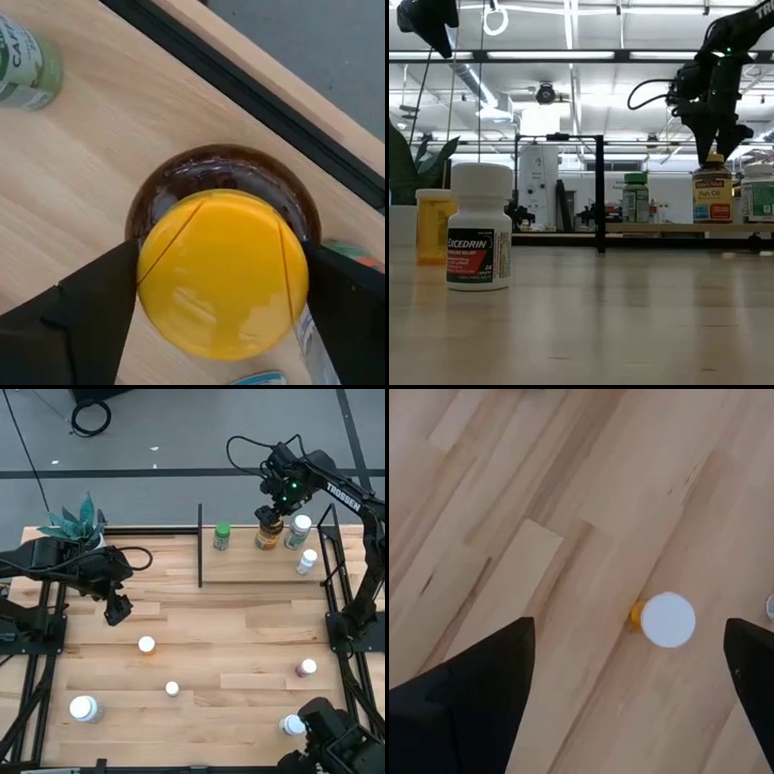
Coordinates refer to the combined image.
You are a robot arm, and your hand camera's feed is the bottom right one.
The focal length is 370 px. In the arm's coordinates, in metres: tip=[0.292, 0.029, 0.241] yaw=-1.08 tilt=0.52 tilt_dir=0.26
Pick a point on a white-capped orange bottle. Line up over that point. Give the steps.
White-capped orange bottle: pixel (665, 619)
Spot straight below the gripper: (579, 633)
Gap right in the image ≈ 0.064 m
Gap up in the image ≈ 0.011 m
Image right, in the arm's axes = (cos(yaw), sin(yaw)) = (cos(-1.08), sin(-1.08)) = (0.471, -0.882)
Image up, in the arm's axes = (-sin(yaw), cos(yaw)) = (0.882, 0.471)
Move = gap right × image right + gap up × image up = 0.064 × (0.471, -0.882) + 0.011 × (0.882, 0.471) = (0.040, -0.051) m
Goal = tip + move = (0.292, 0.029) + (0.040, -0.051) = (0.332, -0.022) m
Distance to move = √(0.040² + (-0.051)²) = 0.065 m
Lined up before moving (within 0.02 m)? 0.065 ≥ 0.02, so no
